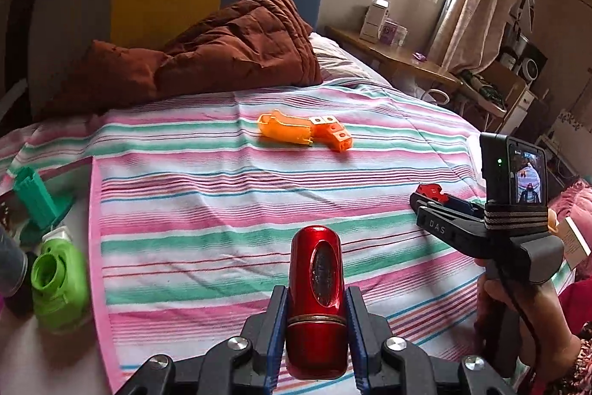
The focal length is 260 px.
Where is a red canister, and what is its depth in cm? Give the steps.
Pixel: (317, 304)
Edges: (287, 303), (344, 302)
Apparent size = √((344 − 287)² + (303 − 302)²) = 57 px
Real size ≈ 2.4 cm
Distance = focal length × real size / apparent size = 260 × 2.4 / 57 = 10.9 cm
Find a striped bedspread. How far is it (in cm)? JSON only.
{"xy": [184, 223], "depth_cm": 20.5}
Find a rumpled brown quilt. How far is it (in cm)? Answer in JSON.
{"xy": [219, 47], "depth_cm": 33.3}
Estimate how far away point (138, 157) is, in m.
0.23
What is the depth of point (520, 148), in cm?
16.0
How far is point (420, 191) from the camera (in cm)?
30.1
